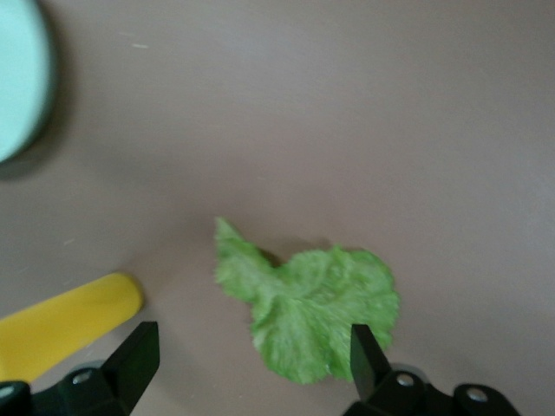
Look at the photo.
From the camera's view, which side of the yellow squeeze bottle near 43,334 faces away from the green lettuce leaf, left or right, so a sideways reach there won't hit the green lettuce leaf?

left

Does moving the green lettuce leaf leftward, as the camera sees it, eat into the gap between it and the yellow squeeze bottle near 43,334?

yes

